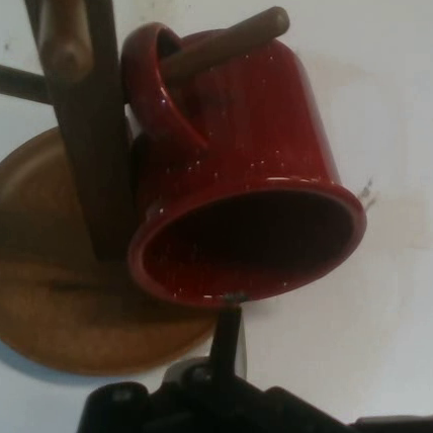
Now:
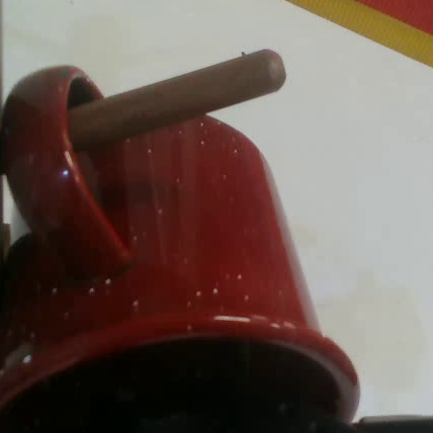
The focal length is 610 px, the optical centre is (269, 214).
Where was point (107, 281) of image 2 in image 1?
[197, 162]
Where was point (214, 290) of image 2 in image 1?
[262, 162]
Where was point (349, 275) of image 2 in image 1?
[386, 126]
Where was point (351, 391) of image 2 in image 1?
[359, 214]
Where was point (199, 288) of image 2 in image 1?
[252, 161]
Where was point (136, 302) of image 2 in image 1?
[216, 174]
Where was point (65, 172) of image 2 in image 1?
[163, 101]
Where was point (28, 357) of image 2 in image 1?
[161, 209]
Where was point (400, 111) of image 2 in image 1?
out of view
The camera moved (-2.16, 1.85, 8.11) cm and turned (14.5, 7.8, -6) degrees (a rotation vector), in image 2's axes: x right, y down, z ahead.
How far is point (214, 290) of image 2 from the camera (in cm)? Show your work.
Same point in image 1: (262, 162)
Lens distortion: small
With the camera's turn undone = (262, 162) rotated by (-14.5, -7.8, 6) degrees = (175, 313)
Parallax in x = 175 - 214 = -39 px
Pixels from centre = 175 - 269 = -94 px
Depth = (focal length * move right - pixels from centre * move ahead) / parallax = (610 * (-2.16) - (-94) * 8.11) / (-39) = (-1317.6 - (-762.34)) / (-39) = -555.26 / (-39) = 14.2 cm
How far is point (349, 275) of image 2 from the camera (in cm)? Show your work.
Same point in image 1: (386, 126)
Lens distortion: small
With the camera's turn undone = (386, 126) rotated by (-14.5, -7.8, 6) degrees = (301, 290)
Parallax in x = 301 - 349 = -48 px
Pixels from centre = 301 - 269 = 32 px
Depth = (focal length * move right - pixels from centre * move ahead) / parallax = (610 * (-2.16) - 32 * 8.11) / (-48) = (-1317.6 - 259.52) / (-48) = -1577.12 / (-48) = 32.9 cm
